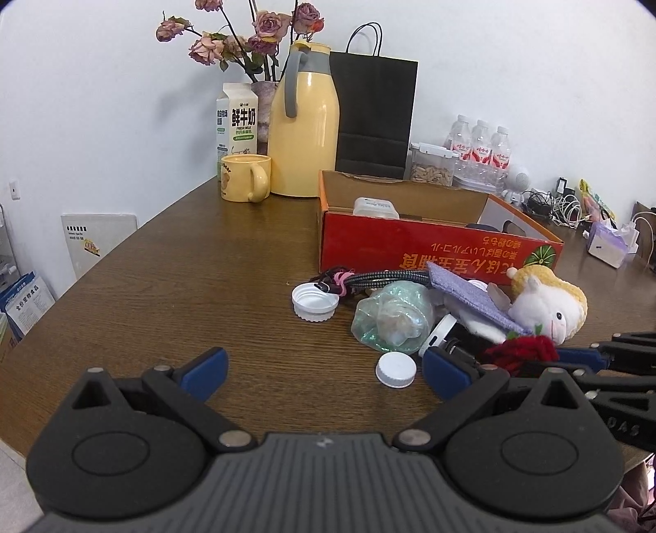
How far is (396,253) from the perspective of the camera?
320mm

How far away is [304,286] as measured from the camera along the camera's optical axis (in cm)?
27.7

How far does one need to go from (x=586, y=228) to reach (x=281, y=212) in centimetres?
92.9

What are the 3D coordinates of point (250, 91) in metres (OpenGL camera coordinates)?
(-0.169, 0.410, -0.585)

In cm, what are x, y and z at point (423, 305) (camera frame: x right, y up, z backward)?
(7.3, -2.3, -22.1)

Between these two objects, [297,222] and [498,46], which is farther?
[498,46]

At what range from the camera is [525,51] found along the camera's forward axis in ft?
1.878

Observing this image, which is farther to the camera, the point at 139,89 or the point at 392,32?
the point at 139,89

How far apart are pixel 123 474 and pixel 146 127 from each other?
0.996 metres

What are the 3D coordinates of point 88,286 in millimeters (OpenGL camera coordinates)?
(-270, -14, -271)

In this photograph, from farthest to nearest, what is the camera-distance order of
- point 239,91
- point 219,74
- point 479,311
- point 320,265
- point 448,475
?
point 219,74, point 239,91, point 320,265, point 479,311, point 448,475

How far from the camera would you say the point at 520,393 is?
0.077m

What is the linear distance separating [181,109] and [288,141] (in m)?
0.458

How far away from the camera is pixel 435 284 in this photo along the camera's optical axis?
0.749ft

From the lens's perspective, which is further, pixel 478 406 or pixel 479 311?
pixel 479 311

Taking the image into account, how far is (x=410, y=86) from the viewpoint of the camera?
0.581 m

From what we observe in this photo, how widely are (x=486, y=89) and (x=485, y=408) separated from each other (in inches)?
35.48

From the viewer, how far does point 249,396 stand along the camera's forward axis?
19.1 cm

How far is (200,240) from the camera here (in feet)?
1.280

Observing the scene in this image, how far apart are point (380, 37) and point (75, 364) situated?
882mm

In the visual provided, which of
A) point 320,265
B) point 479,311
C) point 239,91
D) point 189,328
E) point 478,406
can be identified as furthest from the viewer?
point 239,91

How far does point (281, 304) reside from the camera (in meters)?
0.284

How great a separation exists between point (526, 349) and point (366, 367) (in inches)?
4.70
